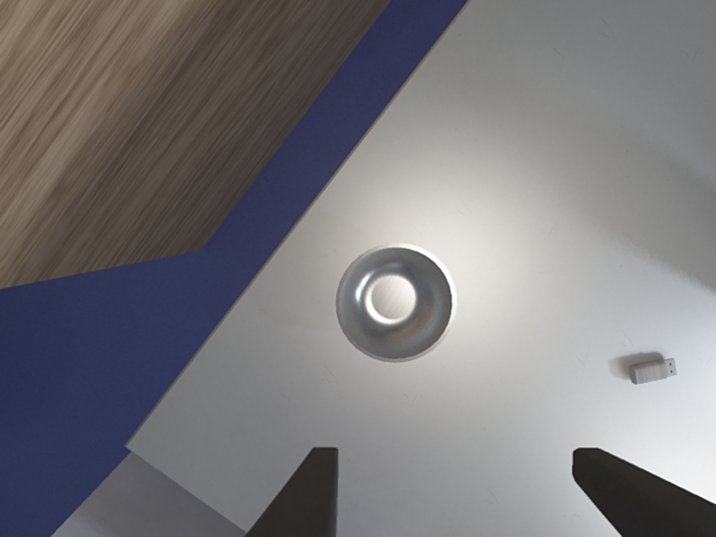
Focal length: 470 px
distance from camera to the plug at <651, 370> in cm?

38.1 centimetres

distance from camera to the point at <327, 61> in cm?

96.0 centimetres

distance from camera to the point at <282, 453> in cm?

39.3 centimetres

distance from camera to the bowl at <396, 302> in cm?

37.8 centimetres

